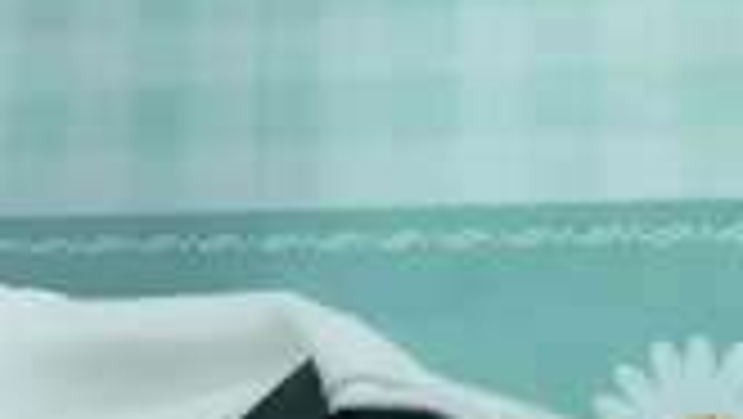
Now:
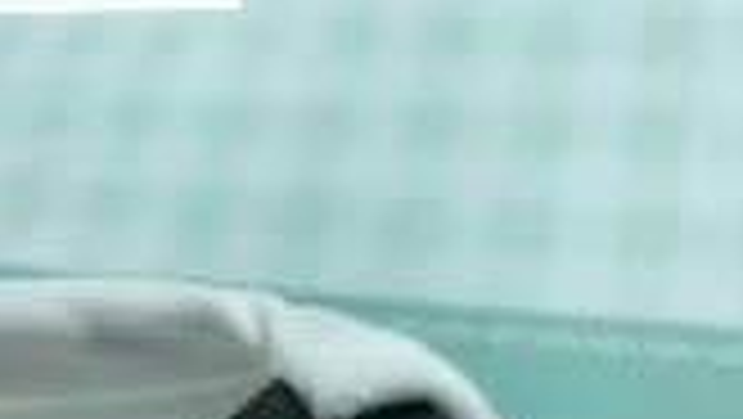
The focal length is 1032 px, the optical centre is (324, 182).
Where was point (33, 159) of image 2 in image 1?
out of view
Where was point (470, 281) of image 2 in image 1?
[259, 194]
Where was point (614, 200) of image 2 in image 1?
[412, 84]
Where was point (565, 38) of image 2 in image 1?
out of view
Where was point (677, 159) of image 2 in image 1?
[478, 30]
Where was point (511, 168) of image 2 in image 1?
[295, 57]
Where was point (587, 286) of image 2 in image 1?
[388, 187]
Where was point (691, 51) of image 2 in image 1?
out of view
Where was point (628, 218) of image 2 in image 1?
[428, 104]
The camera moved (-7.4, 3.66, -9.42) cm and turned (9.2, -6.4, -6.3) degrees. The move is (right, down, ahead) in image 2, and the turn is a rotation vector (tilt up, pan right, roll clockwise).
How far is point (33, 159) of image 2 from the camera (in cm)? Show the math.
Same point in image 1: out of view, so can't triangulate
Estimated depth ≈ 82.6 cm
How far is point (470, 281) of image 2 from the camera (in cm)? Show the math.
Same point in image 1: (259, 194)
Lens distortion: small
With the camera's turn undone = (259, 194) rotated by (-9.2, 6.4, 6.3) degrees = (364, 360)
Parallax in x = 364 - 470 = -106 px
Pixels from centre = 364 - 324 = 40 px
Depth = (focal length * move right - pixels from centre * move ahead) / parallax = (1032 * (-7.4) - 40 * (-9.42)) / (-106) = (-7636.8 - (-376.8)) / (-106) = -7260 / (-106) = 68.5 cm
